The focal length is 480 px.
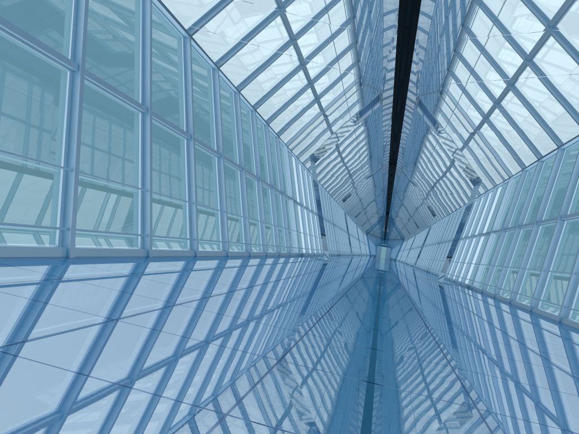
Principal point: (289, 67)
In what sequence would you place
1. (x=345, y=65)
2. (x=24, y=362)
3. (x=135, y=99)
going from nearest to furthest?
(x=24, y=362) → (x=345, y=65) → (x=135, y=99)

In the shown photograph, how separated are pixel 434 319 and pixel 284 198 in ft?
44.0

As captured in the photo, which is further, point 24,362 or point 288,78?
point 288,78

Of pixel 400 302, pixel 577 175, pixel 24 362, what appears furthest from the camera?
pixel 577 175

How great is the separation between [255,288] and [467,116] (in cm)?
689

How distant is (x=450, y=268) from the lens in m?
19.3

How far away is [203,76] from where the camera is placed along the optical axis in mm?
37547

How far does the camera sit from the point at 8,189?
39899 millimetres

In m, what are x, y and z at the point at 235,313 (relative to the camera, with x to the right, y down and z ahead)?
(-0.42, 1.92, 3.74)

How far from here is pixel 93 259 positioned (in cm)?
561

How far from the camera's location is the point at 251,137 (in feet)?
108

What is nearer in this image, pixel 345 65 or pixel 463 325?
pixel 463 325

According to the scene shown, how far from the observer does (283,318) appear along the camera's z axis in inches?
155

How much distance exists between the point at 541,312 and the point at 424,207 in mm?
21667

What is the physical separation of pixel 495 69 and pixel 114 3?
4345 centimetres

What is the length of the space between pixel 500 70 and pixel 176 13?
6.13m

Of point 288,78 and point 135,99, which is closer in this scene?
point 288,78

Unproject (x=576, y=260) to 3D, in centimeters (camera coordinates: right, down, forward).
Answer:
(575, 386, 960)

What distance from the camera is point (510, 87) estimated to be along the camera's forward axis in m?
8.93

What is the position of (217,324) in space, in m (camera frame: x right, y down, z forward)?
(-0.49, 1.73, 3.24)

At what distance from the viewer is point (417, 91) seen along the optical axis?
9.01 meters

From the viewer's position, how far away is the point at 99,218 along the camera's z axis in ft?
112

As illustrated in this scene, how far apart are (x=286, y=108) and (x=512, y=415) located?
38.8 feet
